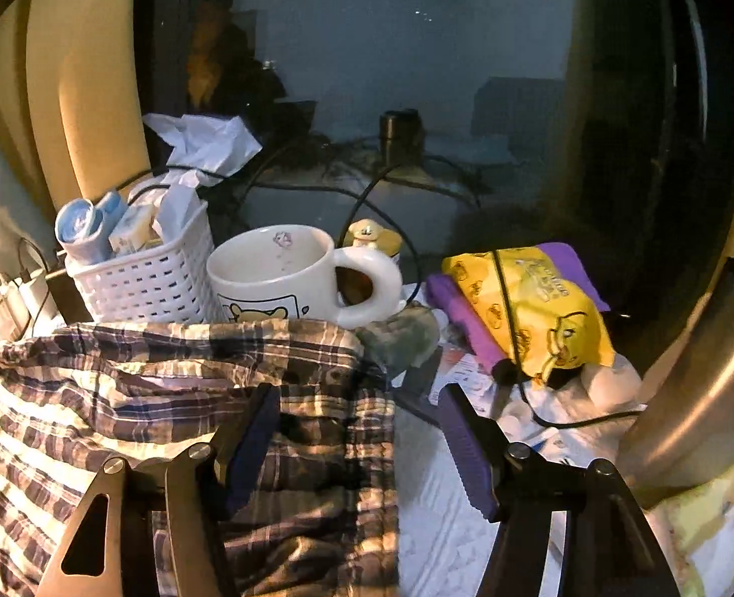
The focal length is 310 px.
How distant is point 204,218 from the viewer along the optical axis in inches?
8.20

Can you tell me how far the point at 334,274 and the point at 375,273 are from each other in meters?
0.03

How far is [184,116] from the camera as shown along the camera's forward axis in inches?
8.01

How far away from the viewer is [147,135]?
0.20 m

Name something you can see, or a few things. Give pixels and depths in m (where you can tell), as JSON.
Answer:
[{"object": "white basket", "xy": [146, 278], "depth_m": 0.157}, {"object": "pants", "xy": [161, 393], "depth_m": 0.149}, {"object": "yellow snack bag", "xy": [538, 308], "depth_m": 0.187}, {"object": "steel flask", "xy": [693, 393]}, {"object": "mug", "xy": [287, 278], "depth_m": 0.193}]

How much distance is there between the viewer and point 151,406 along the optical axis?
0.462 ft

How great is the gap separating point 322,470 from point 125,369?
0.15 meters

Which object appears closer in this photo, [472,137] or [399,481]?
[399,481]

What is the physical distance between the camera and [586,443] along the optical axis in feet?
0.52

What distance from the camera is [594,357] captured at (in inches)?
7.41

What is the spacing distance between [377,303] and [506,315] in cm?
9.5

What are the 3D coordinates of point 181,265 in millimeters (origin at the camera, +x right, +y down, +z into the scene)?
(-117, -22, 169)

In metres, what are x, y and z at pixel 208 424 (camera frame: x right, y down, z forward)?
(-0.087, 0.068, 0.143)

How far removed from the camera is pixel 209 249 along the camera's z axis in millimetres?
214

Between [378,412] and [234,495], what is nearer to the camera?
[234,495]

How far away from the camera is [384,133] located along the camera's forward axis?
0.28 m

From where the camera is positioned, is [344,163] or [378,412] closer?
[378,412]

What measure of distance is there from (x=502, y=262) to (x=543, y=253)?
47 millimetres
